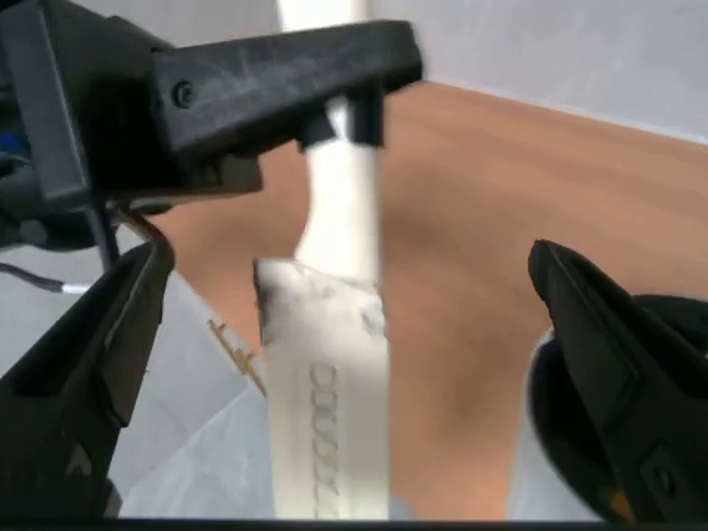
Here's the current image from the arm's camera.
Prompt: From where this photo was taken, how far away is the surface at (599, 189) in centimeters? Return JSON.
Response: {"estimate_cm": 67.9}

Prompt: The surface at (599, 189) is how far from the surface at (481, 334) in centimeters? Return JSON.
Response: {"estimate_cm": 29.1}

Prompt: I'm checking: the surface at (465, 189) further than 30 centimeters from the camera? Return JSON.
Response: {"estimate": true}

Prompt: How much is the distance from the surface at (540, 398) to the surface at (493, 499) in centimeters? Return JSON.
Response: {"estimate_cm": 21.3}

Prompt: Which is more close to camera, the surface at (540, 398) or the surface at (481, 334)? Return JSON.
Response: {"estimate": "surface at (540, 398)"}

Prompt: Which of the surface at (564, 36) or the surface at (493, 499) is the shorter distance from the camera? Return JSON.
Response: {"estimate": "surface at (493, 499)"}

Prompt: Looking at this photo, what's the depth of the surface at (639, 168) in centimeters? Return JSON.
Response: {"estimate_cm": 69.1}

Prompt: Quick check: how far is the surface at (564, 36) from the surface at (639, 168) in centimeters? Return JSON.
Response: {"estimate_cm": 21.6}

